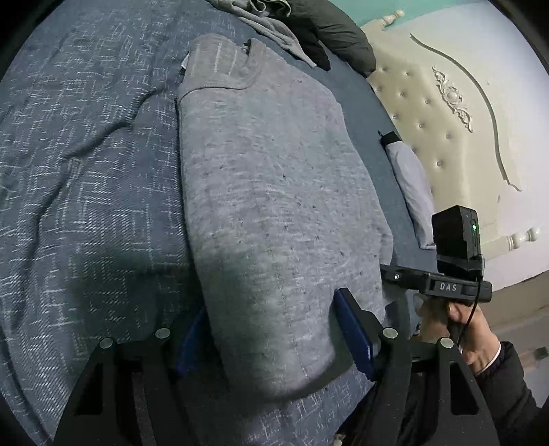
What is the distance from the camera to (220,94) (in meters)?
0.132

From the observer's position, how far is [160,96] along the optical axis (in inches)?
4.95

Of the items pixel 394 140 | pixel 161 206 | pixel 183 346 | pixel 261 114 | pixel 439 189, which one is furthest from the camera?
pixel 439 189

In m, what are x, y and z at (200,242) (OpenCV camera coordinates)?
(-0.035, 0.004, 0.096)

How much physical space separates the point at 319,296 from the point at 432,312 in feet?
0.630

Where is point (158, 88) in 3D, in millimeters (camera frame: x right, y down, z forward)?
(-96, -121, 125)

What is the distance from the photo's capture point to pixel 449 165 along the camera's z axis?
2.045 feet

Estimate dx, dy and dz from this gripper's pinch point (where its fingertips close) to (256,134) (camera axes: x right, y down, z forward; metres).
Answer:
(-0.012, -0.103, 0.002)

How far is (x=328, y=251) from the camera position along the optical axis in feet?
0.420

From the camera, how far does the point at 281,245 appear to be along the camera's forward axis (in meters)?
0.102

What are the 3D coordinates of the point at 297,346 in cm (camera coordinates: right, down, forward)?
(1.1, 5.2, 8.8)

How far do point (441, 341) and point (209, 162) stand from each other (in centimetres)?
14.6

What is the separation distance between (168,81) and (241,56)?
0.082 metres

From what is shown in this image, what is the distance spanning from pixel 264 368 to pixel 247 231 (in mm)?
64

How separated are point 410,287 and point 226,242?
18.4 centimetres

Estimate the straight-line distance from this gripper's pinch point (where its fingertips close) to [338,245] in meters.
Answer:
0.053

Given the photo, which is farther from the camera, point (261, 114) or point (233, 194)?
point (261, 114)

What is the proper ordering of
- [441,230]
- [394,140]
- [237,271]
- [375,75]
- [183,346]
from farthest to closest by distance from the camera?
1. [375,75]
2. [394,140]
3. [441,230]
4. [237,271]
5. [183,346]

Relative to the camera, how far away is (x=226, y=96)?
0.442 ft

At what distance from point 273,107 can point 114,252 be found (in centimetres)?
16.6

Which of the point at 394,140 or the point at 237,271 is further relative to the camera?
the point at 394,140

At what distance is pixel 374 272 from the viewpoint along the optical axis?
0.534 feet

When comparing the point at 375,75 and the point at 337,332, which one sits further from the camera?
the point at 375,75

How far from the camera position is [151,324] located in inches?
3.47

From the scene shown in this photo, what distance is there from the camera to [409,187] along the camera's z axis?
47.8 centimetres

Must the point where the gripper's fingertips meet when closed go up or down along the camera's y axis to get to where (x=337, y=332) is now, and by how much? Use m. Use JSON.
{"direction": "down", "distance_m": 0.022}

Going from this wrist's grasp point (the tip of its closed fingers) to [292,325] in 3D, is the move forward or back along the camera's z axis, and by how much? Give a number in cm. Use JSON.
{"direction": "back", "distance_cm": 4.1}
